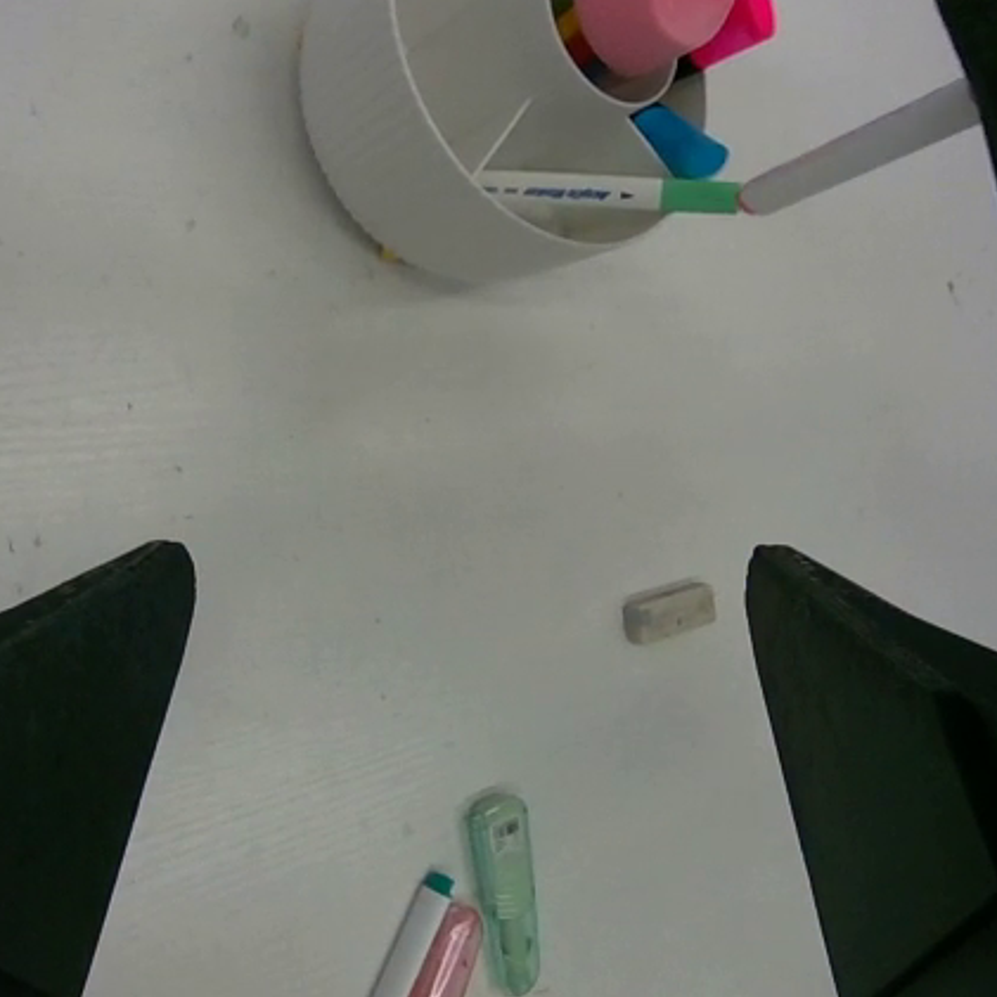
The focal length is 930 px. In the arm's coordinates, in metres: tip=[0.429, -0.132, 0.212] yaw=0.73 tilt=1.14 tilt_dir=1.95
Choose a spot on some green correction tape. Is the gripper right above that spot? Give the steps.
Green correction tape: pixel (503, 917)
Where the gripper would land: (123, 573)
Offset right in the image ≈ 0.160 m
Offset up in the image ≈ -0.146 m
Image right, in the arm's axes = (cos(yaw), sin(yaw)) = (cos(0.73), sin(0.73)) = (0.745, 0.667)
Image up, in the arm's axes = (-sin(yaw), cos(yaw)) = (-0.667, 0.745)
Move = offset right × image right + offset up × image up = 0.160 × (0.745, 0.667) + (-0.146) × (-0.667, 0.745) = (0.217, -0.002) m
New position = tip + move = (0.429, -0.132) + (0.217, -0.002) = (0.646, -0.134) m
Distance to move = √(0.217² + (-0.002)²) = 0.217 m
Lined up (within 0.02 m)? 0.217 ≥ 0.02, so no
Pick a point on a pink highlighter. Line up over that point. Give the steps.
Pink highlighter: pixel (432, 967)
Where the gripper would land: (123, 573)
Offset right in the image ≈ 0.126 m
Offset up in the image ≈ -0.158 m
Image right, in the arm's axes = (cos(yaw), sin(yaw)) = (cos(0.73), sin(0.73)) = (0.745, 0.667)
Image up, in the arm's axes = (-sin(yaw), cos(yaw)) = (-0.667, 0.745)
Move = offset right × image right + offset up × image up = 0.126 × (0.745, 0.667) + (-0.158) × (-0.667, 0.745) = (0.199, -0.034) m
New position = tip + move = (0.429, -0.132) + (0.199, -0.034) = (0.628, -0.166) m
Distance to move = √(0.199² + (-0.034)²) = 0.202 m
Lined up already (within 0.02 m)? 0.202 ≥ 0.02, so no
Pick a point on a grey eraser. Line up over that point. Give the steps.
Grey eraser: pixel (669, 612)
Where the gripper would land: (123, 573)
Offset right in the image ≈ 0.258 m
Offset up in the image ≈ -0.019 m
Image right, in the arm's axes = (cos(yaw), sin(yaw)) = (cos(0.73), sin(0.73)) = (0.745, 0.667)
Image up, in the arm's axes = (-sin(yaw), cos(yaw)) = (-0.667, 0.745)
Move = offset right × image right + offset up × image up = 0.258 × (0.745, 0.667) + (-0.019) × (-0.667, 0.745) = (0.205, 0.158) m
New position = tip + move = (0.429, -0.132) + (0.205, 0.158) = (0.634, 0.026) m
Distance to move = √(0.205² + 0.158²) = 0.259 m
Lined up already (within 0.02 m)? 0.259 ≥ 0.02, so no
